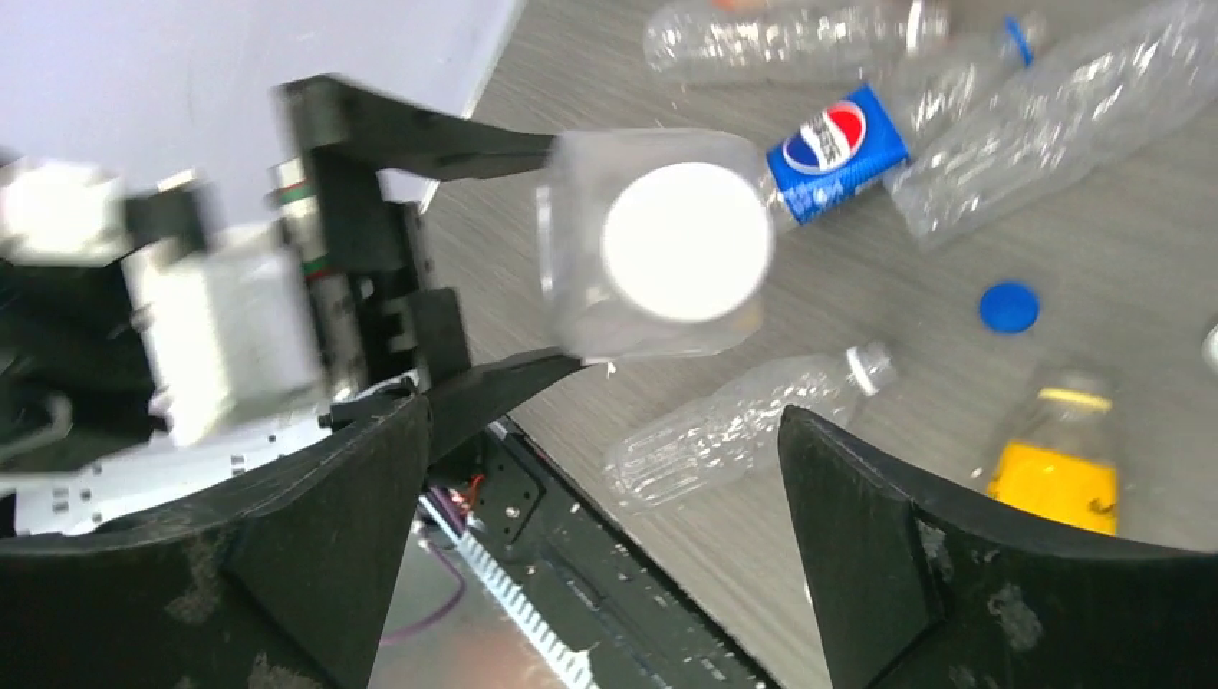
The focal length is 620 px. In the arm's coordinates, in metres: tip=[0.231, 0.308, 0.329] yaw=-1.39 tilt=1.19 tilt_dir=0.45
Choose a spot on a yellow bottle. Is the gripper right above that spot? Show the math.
Yellow bottle: at (1054, 477)
Where the gripper would land: (877, 463)
Gap right in the picture: about 0.093 m
Gap up in the picture: about -0.011 m
Picture right, in the arm's axes = (cos(yaw), sin(yaw)) = (cos(-1.39), sin(-1.39)) = (0.180, -0.984)
Picture up, in the arm's axes = (-sin(yaw), cos(yaw)) = (0.984, 0.180)
Move = gap right * picture right + gap up * picture up = 0.093 * (0.180, -0.984) + (-0.011) * (0.984, 0.180) = (0.006, -0.093) m
New position = tip + move = (0.231, 0.308) + (0.006, -0.093) = (0.237, 0.215) m
Length of the move = sqrt(0.006^2 + (-0.093)^2) = 0.093 m
Lined up (within 0.02 m)? 0.093 >= 0.02, so no
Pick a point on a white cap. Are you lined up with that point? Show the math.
White cap: at (687, 233)
Where the gripper would land: (877, 463)
Gap right in the picture: about 0.021 m, ignoring height (the point only appears left of the landing spot because of the viewpoint)
Gap up in the picture: about 0.044 m
Picture right, in the arm's axes = (cos(yaw), sin(yaw)) = (cos(-1.39), sin(-1.39)) = (0.180, -0.984)
Picture up, in the arm's axes = (-sin(yaw), cos(yaw)) = (0.984, 0.180)
Move = gap right * picture right + gap up * picture up = 0.021 * (0.180, -0.984) + 0.044 * (0.984, 0.180) = (0.047, -0.013) m
New position = tip + move = (0.231, 0.308) + (0.047, -0.013) = (0.278, 0.295) m
Length of the move = sqrt(0.047^2 + (-0.013)^2) = 0.049 m
Lined up (within 0.02 m)? 0.049 >= 0.02, so no
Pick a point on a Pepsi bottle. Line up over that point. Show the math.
Pepsi bottle: at (876, 128)
Where the gripper would land: (877, 463)
Gap right in the picture: about 0.029 m
Gap up in the picture: about 0.199 m
Picture right, in the arm's axes = (cos(yaw), sin(yaw)) = (cos(-1.39), sin(-1.39)) = (0.180, -0.984)
Picture up, in the arm's axes = (-sin(yaw), cos(yaw)) = (0.984, 0.180)
Move = gap right * picture right + gap up * picture up = 0.029 * (0.180, -0.984) + 0.199 * (0.984, 0.180) = (0.201, 0.007) m
New position = tip + move = (0.231, 0.308) + (0.201, 0.007) = (0.432, 0.315) m
Length of the move = sqrt(0.201^2 + 0.007^2) = 0.201 m
Already lined up (within 0.02 m)? 0.201 >= 0.02, so no
